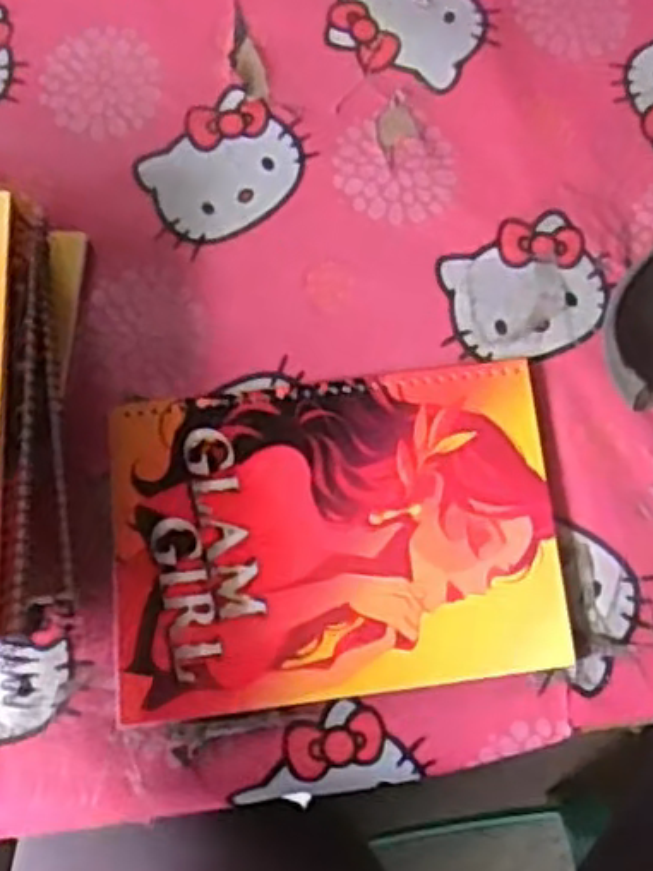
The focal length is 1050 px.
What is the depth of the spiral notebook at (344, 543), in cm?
48.1
